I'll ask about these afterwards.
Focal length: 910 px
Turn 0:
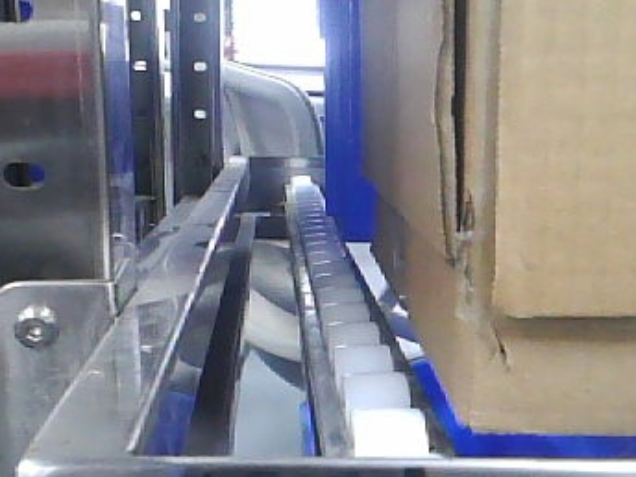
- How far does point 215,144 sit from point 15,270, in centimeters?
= 64.0
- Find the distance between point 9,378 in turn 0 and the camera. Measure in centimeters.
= 29.1
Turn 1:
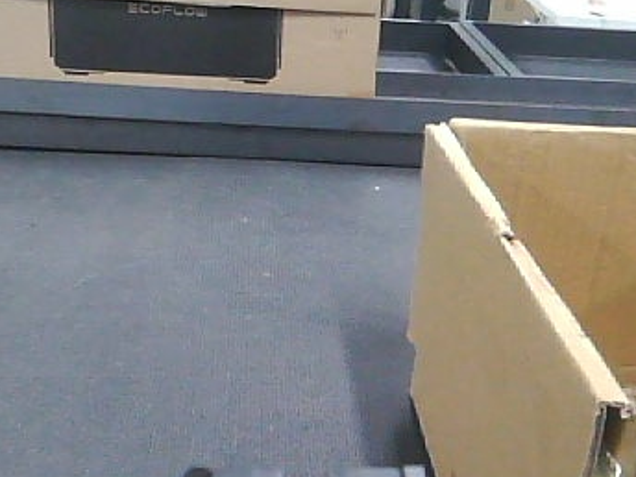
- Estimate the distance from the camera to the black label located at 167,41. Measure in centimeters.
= 95.1
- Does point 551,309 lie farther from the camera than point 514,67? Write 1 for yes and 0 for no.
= 0
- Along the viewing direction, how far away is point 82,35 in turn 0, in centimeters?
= 26.3
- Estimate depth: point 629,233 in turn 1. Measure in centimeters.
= 57.8
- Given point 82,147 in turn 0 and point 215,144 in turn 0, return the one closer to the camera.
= point 82,147 in turn 0
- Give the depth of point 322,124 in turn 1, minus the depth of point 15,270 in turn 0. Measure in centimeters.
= 69.6
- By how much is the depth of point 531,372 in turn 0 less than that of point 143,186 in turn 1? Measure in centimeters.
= 64.9
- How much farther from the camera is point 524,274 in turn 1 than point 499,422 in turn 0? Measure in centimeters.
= 8.8
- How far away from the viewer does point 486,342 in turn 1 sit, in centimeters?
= 39.6
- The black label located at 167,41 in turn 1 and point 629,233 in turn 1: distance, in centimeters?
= 55.0
